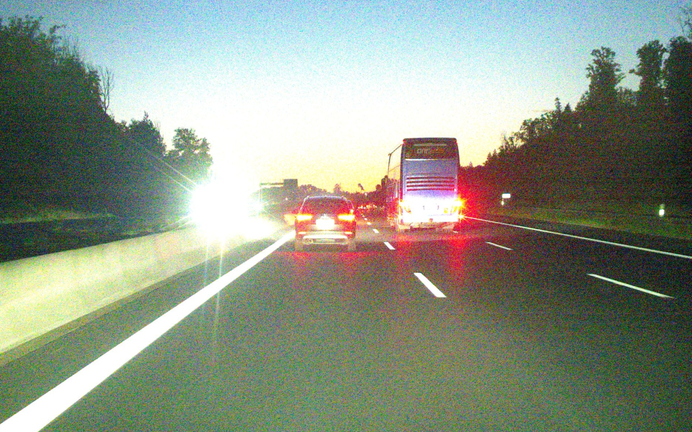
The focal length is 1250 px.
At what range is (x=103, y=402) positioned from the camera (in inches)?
357

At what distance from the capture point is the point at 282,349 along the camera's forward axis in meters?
12.5

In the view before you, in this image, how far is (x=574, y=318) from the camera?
51.3 feet

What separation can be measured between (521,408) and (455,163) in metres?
42.2

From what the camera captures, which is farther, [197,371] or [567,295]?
[567,295]

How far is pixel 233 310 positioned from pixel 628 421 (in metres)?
8.79

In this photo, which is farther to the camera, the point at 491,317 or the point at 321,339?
the point at 491,317

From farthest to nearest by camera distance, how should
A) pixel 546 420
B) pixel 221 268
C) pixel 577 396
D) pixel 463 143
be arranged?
pixel 463 143 → pixel 221 268 → pixel 577 396 → pixel 546 420

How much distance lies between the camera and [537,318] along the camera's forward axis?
51.3ft

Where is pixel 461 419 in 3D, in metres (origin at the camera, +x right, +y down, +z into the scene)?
(0.79, 1.38, 8.52)

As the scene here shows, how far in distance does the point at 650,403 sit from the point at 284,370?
10.8 feet

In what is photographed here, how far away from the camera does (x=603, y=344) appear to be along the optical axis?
42.5 ft

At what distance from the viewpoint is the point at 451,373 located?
10756 millimetres

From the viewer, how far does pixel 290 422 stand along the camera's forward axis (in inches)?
329

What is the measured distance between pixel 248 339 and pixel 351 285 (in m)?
7.81

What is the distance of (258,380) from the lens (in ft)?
33.6

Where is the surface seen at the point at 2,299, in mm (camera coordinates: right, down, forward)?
(-3394, 824, 12304)

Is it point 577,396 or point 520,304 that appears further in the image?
point 520,304

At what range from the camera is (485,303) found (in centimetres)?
1787

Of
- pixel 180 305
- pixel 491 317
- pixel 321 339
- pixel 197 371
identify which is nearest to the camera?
pixel 197 371

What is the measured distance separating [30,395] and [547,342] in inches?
228

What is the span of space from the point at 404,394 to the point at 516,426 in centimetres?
150

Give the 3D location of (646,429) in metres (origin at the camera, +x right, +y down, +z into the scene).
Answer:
(2.00, 1.42, 8.32)
